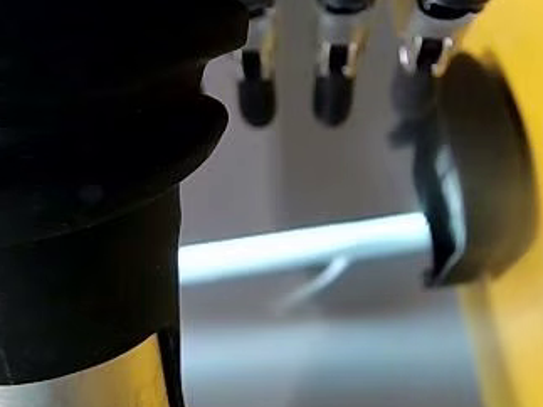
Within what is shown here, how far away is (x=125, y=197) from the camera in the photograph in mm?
72

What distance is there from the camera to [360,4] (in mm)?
140

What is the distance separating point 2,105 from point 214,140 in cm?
3.1

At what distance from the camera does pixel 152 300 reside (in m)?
0.094

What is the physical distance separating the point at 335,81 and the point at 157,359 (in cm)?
12.2

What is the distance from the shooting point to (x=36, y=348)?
0.086m

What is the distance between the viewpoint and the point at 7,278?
0.244 feet

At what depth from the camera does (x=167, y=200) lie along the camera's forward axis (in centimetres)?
8.9

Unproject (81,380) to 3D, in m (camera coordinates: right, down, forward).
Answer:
(-0.033, 0.031, 0.091)

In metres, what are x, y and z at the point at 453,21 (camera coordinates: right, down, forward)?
(0.057, -0.058, 0.160)

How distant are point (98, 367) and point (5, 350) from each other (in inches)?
0.62

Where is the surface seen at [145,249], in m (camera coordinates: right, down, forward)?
(-0.022, 0.008, 0.088)

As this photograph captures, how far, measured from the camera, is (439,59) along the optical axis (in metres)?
0.195

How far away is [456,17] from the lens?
0.157 meters

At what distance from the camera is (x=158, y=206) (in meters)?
0.088
